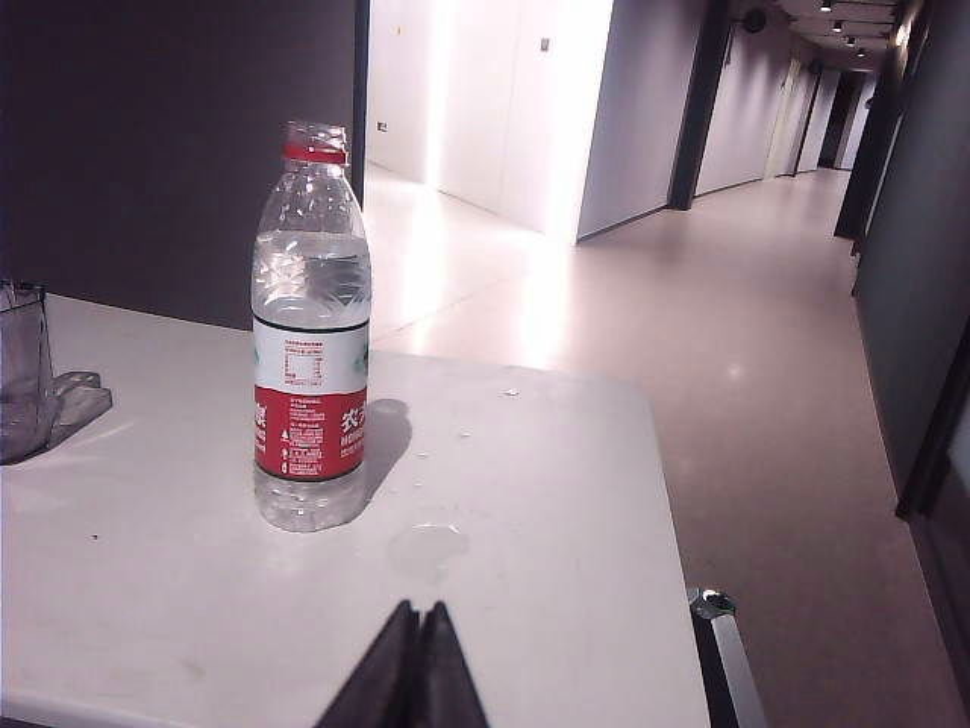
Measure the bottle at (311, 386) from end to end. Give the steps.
True size ≈ 22.6 cm
Opposite edges: (311, 123), (311, 530)
Apparent size = 530 − 123 = 407 px
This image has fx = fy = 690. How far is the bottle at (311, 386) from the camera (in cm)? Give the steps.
Distance = focal length × true size / apparent size = 690 × 22.6 / 407 = 38.3 cm
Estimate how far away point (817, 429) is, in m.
2.561
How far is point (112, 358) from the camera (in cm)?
61.0
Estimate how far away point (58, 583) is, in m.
0.347
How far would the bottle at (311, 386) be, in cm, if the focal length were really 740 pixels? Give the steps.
Distance = focal length × true size / apparent size = 740 × 22.6 / 407 = 41.1 cm
